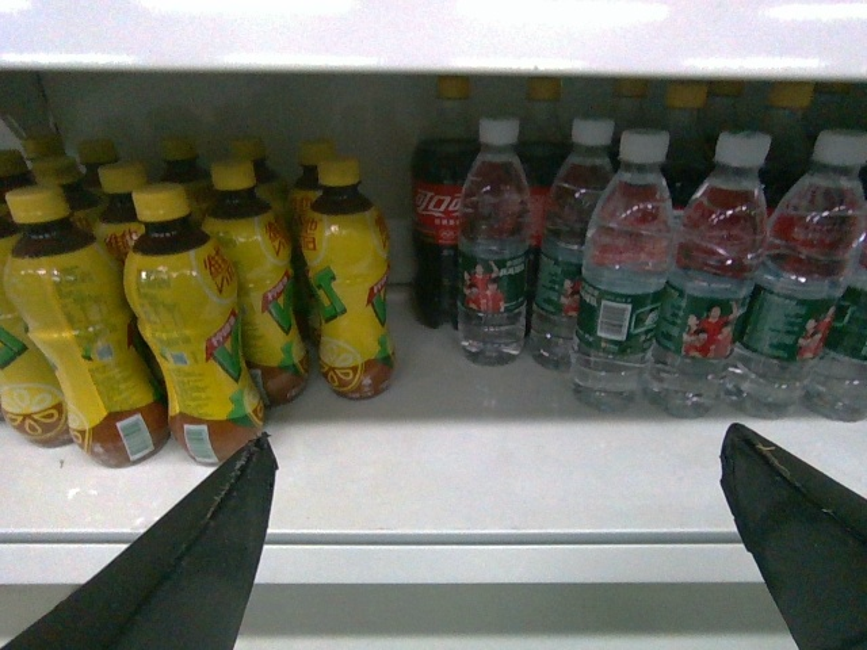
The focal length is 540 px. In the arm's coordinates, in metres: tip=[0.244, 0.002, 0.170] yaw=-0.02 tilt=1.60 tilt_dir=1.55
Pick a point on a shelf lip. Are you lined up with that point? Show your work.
Shelf lip: pixel (408, 555)
Going straight down, the gripper lands: below the image
Gap right in the image: about -0.037 m
Gap up in the image: about 0.166 m
Image right, in the arm's axes = (cos(yaw), sin(yaw)) = (cos(-0.02), sin(-0.02)) = (1.000, -0.020)
Image up, in the arm's axes = (-sin(yaw), cos(yaw)) = (0.020, 1.000)
Move = gap right * image right + gap up * image up = -0.037 * (1.000, -0.020) + 0.166 * (0.020, 1.000) = (-0.034, 0.167) m
Target = tip + move = (0.244, 0.002) + (-0.034, 0.167) = (0.210, 0.169) m
Length of the move = sqrt((-0.034)^2 + 0.167^2) = 0.170 m
Lined up (within 0.02 m)? 0.170 >= 0.02, so no
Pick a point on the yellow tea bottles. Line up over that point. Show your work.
Yellow tea bottles: pixel (191, 327)
Going straight down, the gripper lands: below the image
Gap right in the image: about -0.171 m
Gap up in the image: about 0.226 m
Image right, in the arm's axes = (cos(yaw), sin(yaw)) = (cos(-0.02), sin(-0.02)) = (1.000, -0.020)
Image up, in the arm's axes = (-sin(yaw), cos(yaw)) = (0.020, 1.000)
Move = gap right * image right + gap up * image up = -0.171 * (1.000, -0.020) + 0.226 * (0.020, 1.000) = (-0.166, 0.229) m
Target = tip + move = (0.244, 0.002) + (-0.166, 0.229) = (0.078, 0.231) m
Length of the move = sqrt((-0.166)^2 + 0.229^2) = 0.283 m
Lined up already (within 0.02 m)? 0.283 >= 0.02, so no
